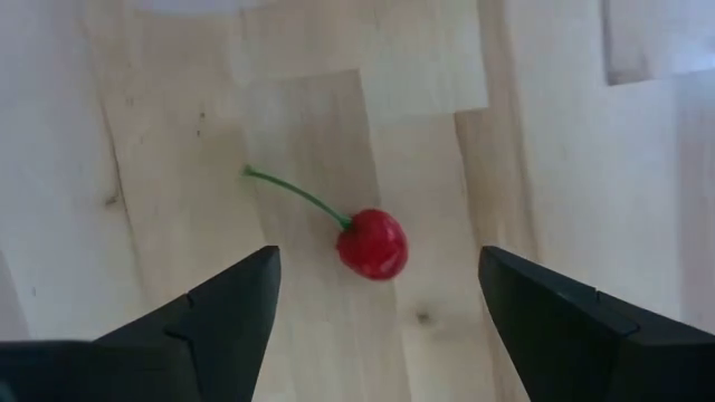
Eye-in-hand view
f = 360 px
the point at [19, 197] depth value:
12.4 centimetres
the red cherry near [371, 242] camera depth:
12.0 centimetres
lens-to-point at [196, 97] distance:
12.2 centimetres
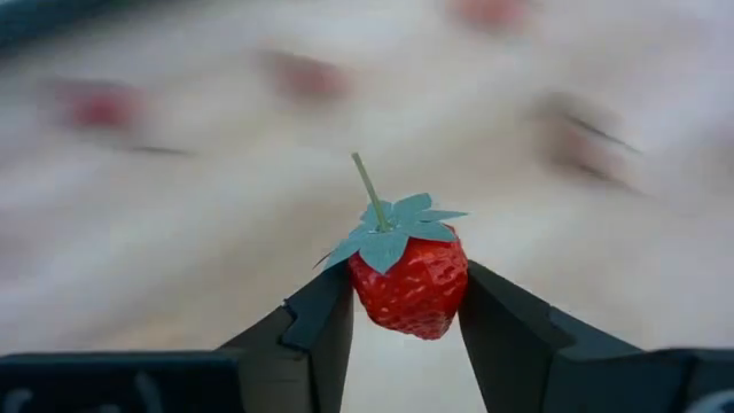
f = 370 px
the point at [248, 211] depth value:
19.3 centimetres
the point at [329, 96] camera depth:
20.6 centimetres
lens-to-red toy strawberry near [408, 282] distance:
8.4 centimetres
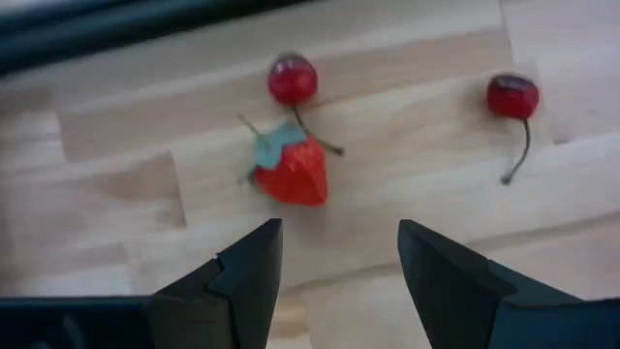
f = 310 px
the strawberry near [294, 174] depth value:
12.7 centimetres
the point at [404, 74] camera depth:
15.7 centimetres
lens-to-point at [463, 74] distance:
15.5 centimetres
